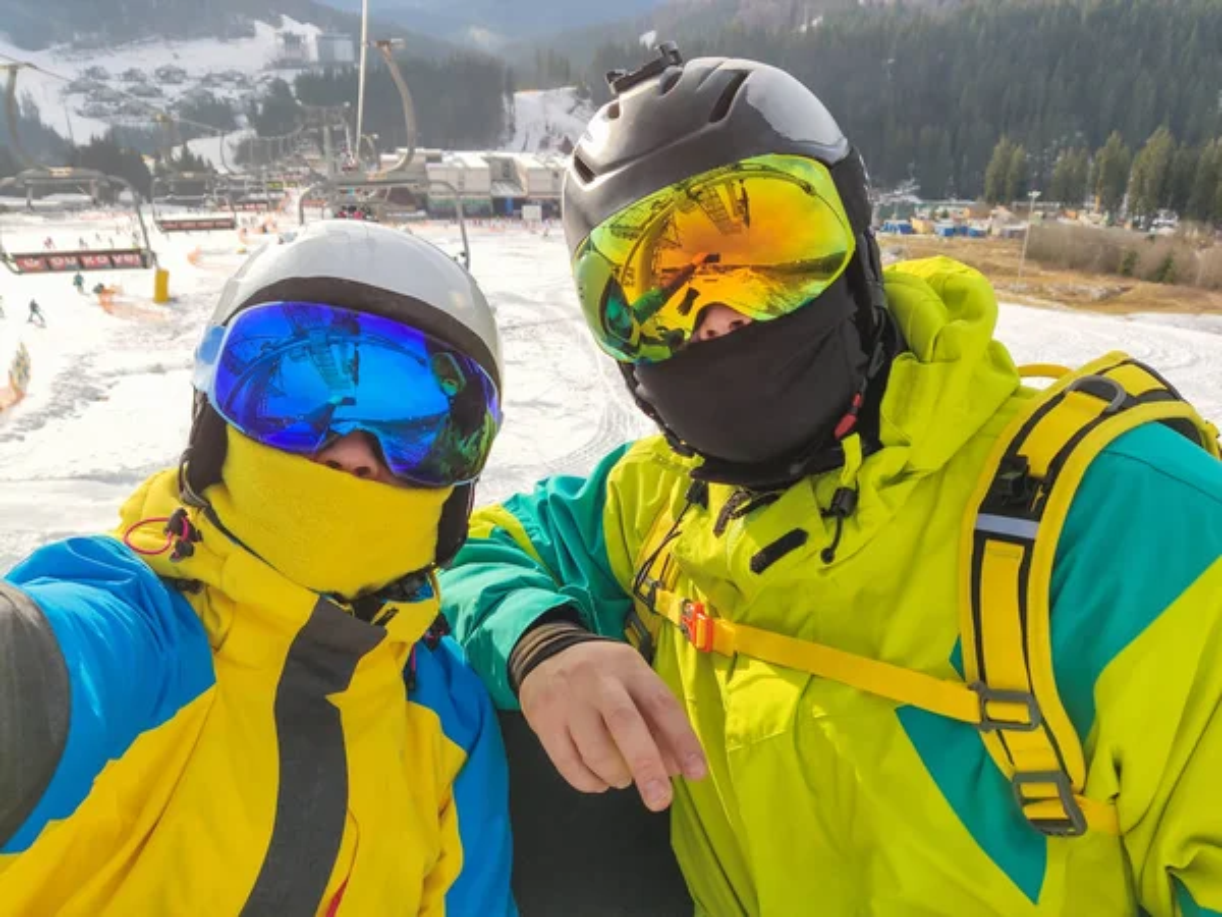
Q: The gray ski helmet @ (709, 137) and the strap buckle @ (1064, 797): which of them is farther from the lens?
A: The gray ski helmet.
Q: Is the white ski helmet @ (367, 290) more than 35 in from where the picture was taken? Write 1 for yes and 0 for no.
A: 0
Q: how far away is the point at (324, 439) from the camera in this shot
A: 64.3 cm.
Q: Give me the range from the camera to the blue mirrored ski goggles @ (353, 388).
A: 64.9 cm.
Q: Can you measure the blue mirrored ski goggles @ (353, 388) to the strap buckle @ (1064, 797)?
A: 48.0 cm.
